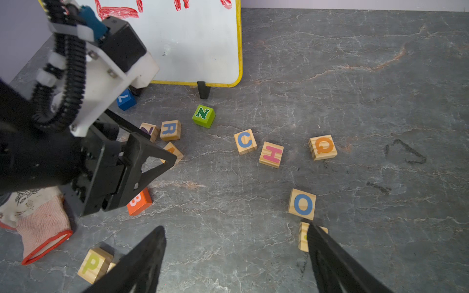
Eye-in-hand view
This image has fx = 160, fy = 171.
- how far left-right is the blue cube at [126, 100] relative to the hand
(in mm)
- That's 215 mm to the left.
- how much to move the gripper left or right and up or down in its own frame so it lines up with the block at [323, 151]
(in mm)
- It's 124 mm to the right and 27 mm down.
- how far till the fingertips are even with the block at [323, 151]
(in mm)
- Around 144 mm forward.
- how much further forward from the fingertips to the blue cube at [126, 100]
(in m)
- Approximately 0.255 m.
